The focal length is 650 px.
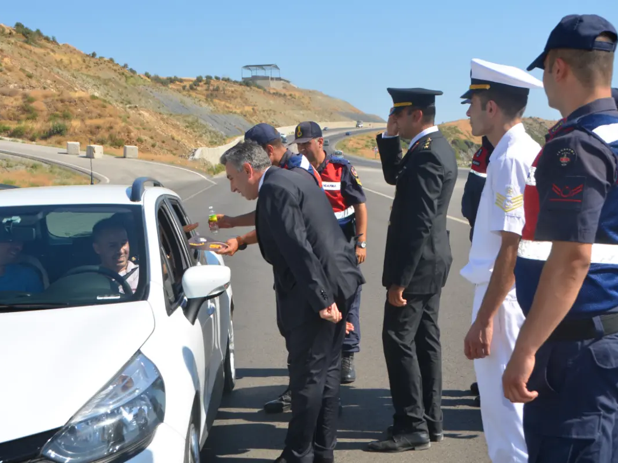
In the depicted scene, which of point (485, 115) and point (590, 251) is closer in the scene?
point (590, 251)

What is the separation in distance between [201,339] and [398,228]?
53.6 inches

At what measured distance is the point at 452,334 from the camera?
6534mm

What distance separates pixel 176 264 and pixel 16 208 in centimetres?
97

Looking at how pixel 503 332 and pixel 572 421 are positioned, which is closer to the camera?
pixel 572 421

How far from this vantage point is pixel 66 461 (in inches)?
85.3

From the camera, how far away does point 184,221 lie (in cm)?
468

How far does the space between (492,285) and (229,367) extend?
2641mm

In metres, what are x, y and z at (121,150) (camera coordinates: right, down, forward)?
(-14.04, -6.04, 48.04)

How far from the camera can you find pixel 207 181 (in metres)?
31.7

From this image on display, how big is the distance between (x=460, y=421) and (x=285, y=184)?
7.39 feet

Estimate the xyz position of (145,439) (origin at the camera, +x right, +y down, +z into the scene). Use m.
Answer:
(-0.61, 0.78, 2.41)

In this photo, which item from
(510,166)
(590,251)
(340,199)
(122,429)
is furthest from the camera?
(340,199)

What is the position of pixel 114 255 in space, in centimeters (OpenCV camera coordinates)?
(-107, 13, 353)

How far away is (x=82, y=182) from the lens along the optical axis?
92.2 ft

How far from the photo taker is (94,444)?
226 cm

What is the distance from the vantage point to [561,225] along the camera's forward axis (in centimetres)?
195

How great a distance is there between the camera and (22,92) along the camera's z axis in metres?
57.3

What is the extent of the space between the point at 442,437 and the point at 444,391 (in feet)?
2.89

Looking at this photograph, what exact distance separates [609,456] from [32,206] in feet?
10.3

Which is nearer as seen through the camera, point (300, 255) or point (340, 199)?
point (300, 255)

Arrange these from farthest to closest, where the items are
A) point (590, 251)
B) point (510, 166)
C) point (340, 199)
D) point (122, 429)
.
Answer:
point (340, 199) → point (510, 166) → point (122, 429) → point (590, 251)

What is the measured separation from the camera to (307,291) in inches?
131
